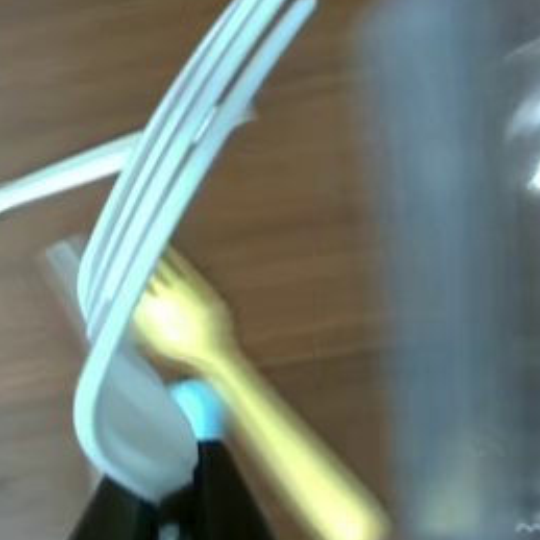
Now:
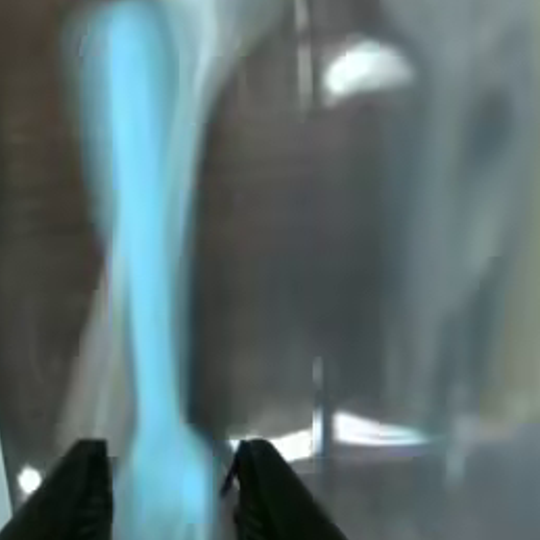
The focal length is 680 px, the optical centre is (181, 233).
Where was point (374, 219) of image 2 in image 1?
out of view
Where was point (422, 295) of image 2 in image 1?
out of view
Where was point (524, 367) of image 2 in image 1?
out of view
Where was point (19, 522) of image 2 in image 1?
on the gripper
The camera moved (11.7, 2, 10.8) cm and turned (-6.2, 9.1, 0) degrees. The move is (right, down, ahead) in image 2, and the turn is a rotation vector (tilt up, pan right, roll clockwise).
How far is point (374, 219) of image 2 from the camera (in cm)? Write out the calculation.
In image 1: out of view, so can't triangulate
Depth by eye ≈ 20.2 cm
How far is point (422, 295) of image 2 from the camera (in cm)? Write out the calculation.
In image 1: out of view, so can't triangulate
Depth by eye ≈ 21.0 cm
